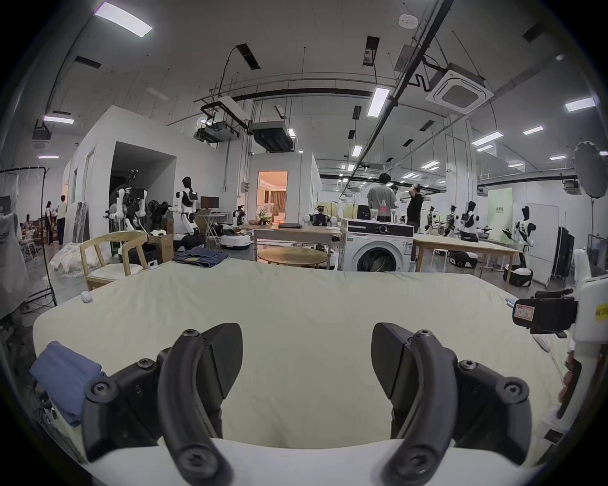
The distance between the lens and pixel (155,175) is three hundred eighty-two centimetres.
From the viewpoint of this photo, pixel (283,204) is six hundred seventy-four centimetres away.
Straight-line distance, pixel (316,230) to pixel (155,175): five hundred thirty centimetres.
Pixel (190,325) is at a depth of thirty-eight centimetres.
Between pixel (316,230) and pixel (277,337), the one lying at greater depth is pixel (316,230).
